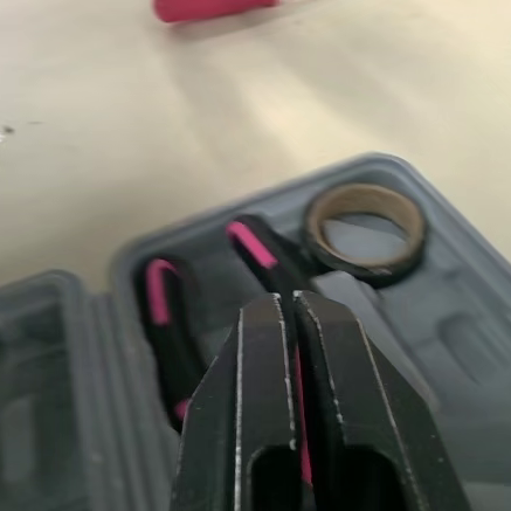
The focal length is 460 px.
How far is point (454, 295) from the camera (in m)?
0.14
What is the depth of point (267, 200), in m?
0.17
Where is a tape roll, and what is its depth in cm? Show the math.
Location: (352, 198)
Edges: (309, 206), (421, 255)
Size in pixels = sqrt((421 - 309)^2 + (255 - 206)^2) = 122 px
Real size ≈ 4.1 cm
Depth = focal length * real size / size in pixels = 460 * 4.1 / 122 = 15.5 cm
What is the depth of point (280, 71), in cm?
26.2
